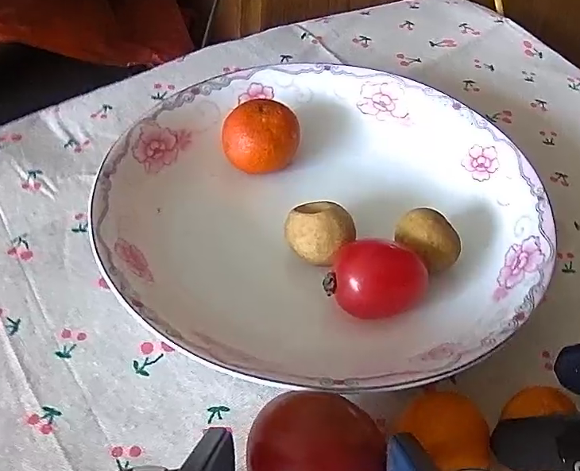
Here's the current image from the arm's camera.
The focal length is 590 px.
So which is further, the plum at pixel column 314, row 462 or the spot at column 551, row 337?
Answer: The spot at column 551, row 337 is deeper.
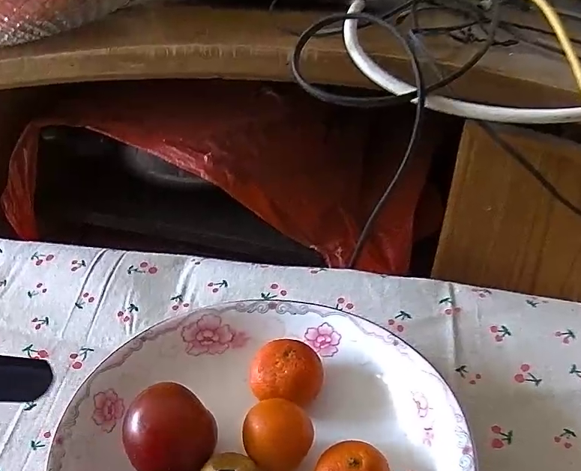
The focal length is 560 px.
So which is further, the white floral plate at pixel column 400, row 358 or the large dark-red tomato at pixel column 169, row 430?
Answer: The white floral plate is deeper.
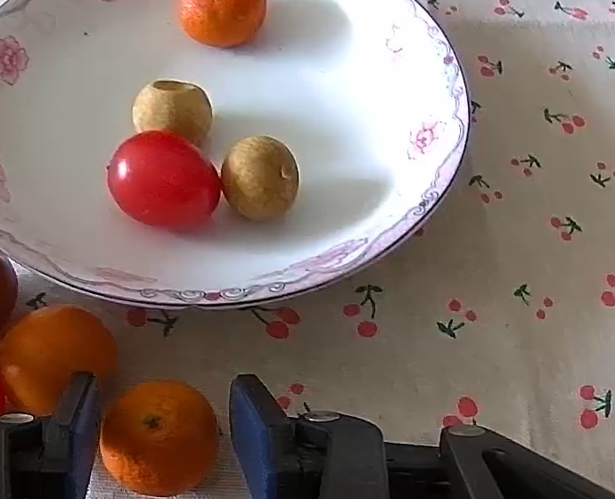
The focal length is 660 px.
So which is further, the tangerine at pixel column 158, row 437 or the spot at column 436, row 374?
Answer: The spot at column 436, row 374 is deeper.
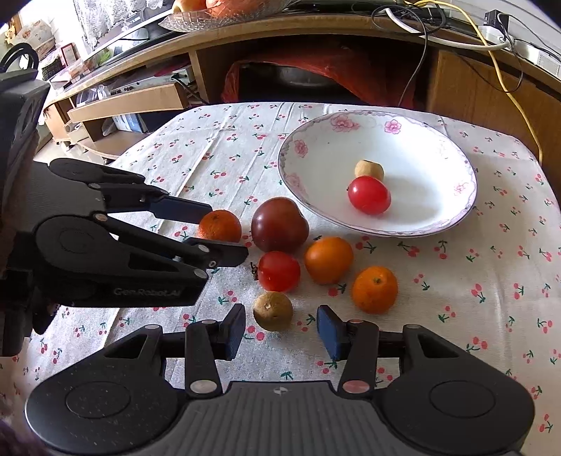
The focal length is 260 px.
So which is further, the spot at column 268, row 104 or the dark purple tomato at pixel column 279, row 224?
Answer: The spot at column 268, row 104 is deeper.
